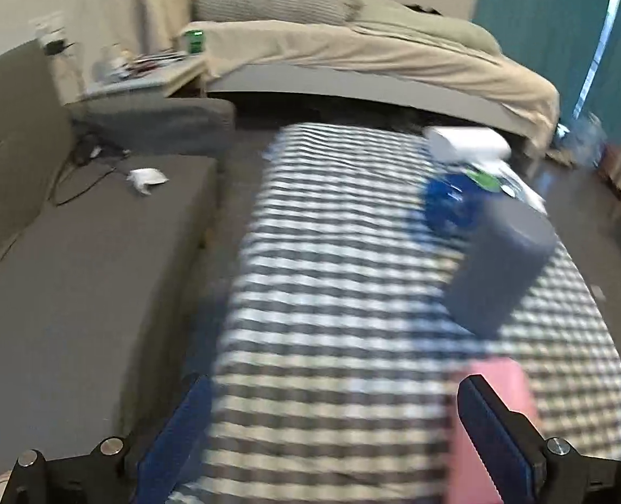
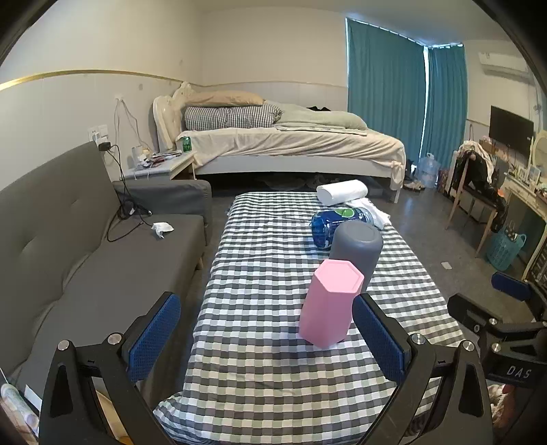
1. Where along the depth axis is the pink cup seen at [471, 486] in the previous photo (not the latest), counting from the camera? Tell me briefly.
It's roughly 133 millimetres from the lens.
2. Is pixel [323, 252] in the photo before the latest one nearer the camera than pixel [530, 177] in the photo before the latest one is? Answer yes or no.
yes
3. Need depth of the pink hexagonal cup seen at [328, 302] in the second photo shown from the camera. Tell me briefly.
187 millimetres.
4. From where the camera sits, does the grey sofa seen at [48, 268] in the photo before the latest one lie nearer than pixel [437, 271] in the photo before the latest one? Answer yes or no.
no
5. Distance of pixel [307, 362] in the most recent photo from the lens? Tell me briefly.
Depth: 206 millimetres.
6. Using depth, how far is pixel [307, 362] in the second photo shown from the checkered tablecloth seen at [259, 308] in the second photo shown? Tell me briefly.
Straight line: 101 millimetres.
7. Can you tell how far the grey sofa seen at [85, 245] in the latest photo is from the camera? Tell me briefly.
The camera is 643 millimetres from the grey sofa seen at [85, 245] in the latest photo.
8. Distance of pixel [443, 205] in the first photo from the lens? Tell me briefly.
It's about 320 millimetres away.
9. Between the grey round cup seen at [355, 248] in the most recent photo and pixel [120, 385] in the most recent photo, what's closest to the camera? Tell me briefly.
Pixel [120, 385] in the most recent photo sits closer.
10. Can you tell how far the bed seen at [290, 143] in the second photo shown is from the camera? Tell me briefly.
That's 1514 millimetres.
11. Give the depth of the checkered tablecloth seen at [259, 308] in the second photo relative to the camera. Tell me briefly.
Roughly 276 millimetres from the viewpoint.
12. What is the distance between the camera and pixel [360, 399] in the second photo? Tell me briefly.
Around 157 millimetres.
